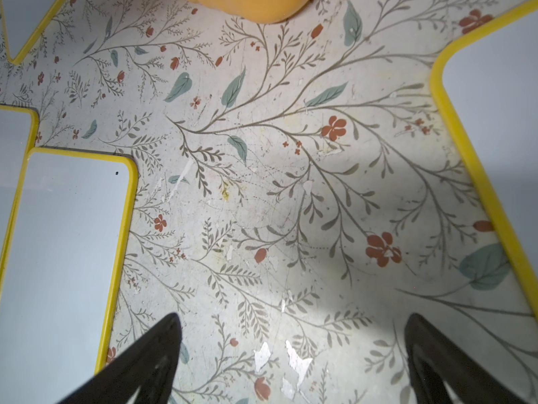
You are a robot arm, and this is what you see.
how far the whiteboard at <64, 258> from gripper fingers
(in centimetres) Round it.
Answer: 29 cm
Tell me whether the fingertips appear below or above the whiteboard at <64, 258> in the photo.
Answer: below
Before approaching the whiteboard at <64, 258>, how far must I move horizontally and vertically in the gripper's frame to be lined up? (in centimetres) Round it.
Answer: left: 25 cm, down: 7 cm
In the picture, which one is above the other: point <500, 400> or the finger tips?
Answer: the finger tips
